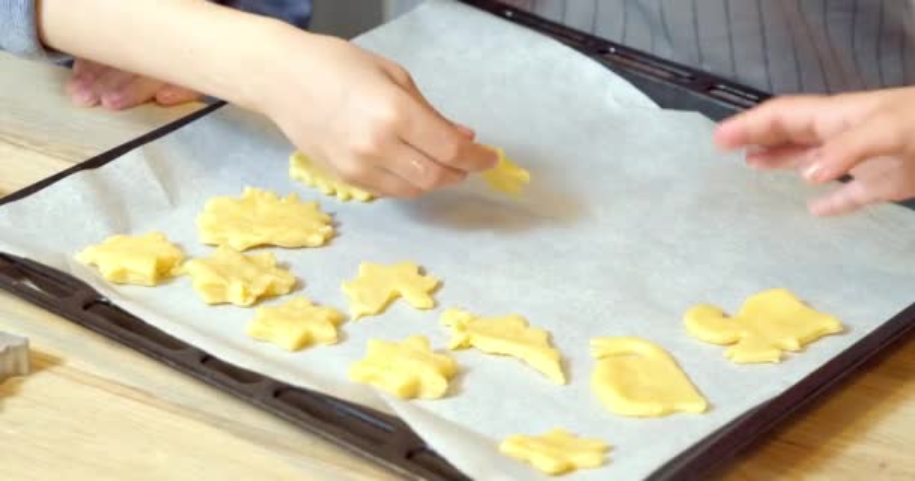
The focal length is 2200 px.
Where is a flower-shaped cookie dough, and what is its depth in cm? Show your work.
Position in the image: (264, 221)
Edge pixels: (197, 220), (330, 223)
Span in pixels = √((330 - 197)² + (223 - 220)²) = 133 px
Actual span ≈ 7.1 cm
Depth = focal length × actual span / span in pixels = 2200 × 7.1 / 133 = 117.4 cm
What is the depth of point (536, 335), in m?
1.083
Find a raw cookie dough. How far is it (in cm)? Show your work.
Position in the image: (762, 326)
Edge pixels: (687, 329), (840, 323)
Span in pixels = √((840 - 687)² + (329 - 323)²) = 153 px
Actual span ≈ 7.7 cm
Depth = focal length × actual span / span in pixels = 2200 × 7.7 / 153 = 110.7 cm
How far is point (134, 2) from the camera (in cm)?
120.9
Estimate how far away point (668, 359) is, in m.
1.070
